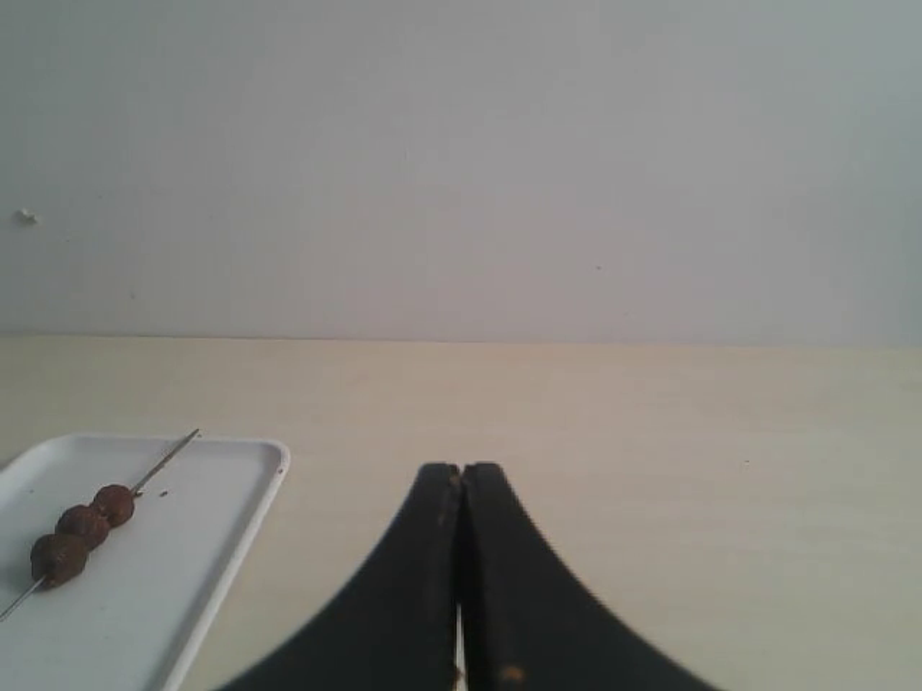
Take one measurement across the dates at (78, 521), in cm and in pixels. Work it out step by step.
True size ~ 2.9 cm
Opposite edges: (63, 513), (105, 535)
Size in pixels = sqrt((105 - 63)**2 + (535 - 513)**2) = 47 px
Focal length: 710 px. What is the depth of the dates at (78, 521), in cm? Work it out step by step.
Distance from the camera = focal length * true size / size in pixels = 710 * 2.9 / 47 = 43.8 cm
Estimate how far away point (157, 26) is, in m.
0.59
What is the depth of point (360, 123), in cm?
60.9
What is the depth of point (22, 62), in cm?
61.0
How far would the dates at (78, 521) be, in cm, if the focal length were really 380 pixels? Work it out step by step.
Distance from the camera = focal length * true size / size in pixels = 380 * 2.9 / 47 = 23.4 cm
